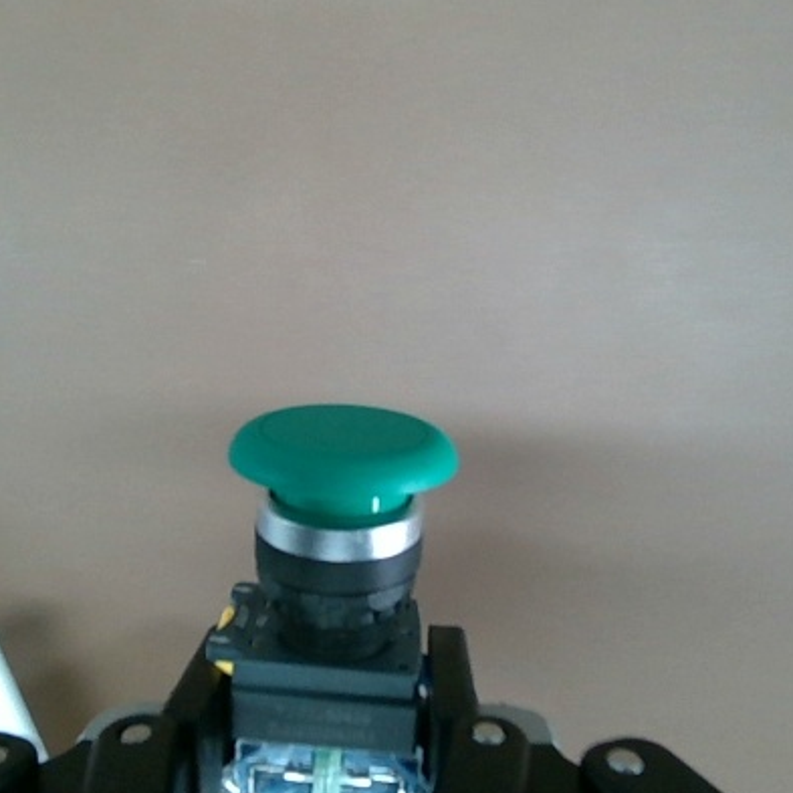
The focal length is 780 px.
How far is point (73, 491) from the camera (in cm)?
44.0
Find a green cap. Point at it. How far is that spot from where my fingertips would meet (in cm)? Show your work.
Where the fingertips would meet: at (338, 674), depth ≈ 16.4 cm
Green cap: at (342, 467), depth ≈ 12.8 cm
Ahead = object depth − fingertip depth = 12.8 − 16.4 = -3.6 cm
Right of the fingertips ≈ 0.3 cm
Down from the fingertips ≈ -4.7 cm
Distance = √(ahead² + right² + down²) = √((-3.6)² + 0.3² + (-4.7)²) = 5.9 cm
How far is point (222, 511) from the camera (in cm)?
42.3
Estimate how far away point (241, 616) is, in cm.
14.4
